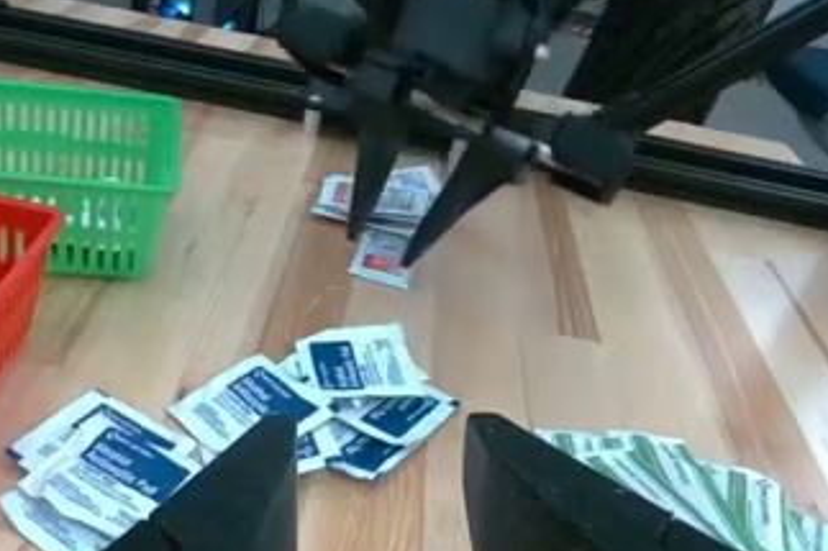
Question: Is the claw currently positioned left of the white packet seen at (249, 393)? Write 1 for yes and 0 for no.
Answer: 0

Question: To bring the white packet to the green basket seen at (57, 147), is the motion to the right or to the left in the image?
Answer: left

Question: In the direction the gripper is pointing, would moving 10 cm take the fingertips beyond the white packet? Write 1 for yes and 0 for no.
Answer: 0

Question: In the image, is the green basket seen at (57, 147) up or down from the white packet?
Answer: up

